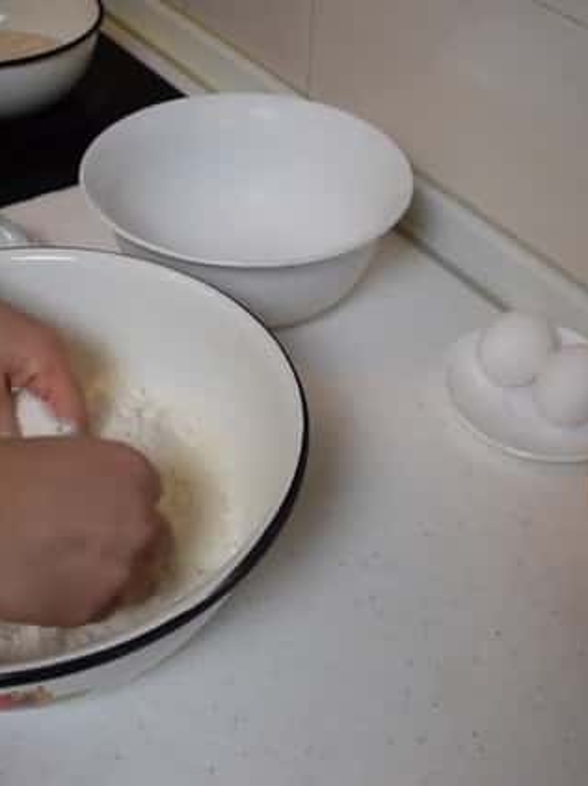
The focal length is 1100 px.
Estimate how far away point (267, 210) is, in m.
0.92
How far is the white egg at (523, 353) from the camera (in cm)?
76.4
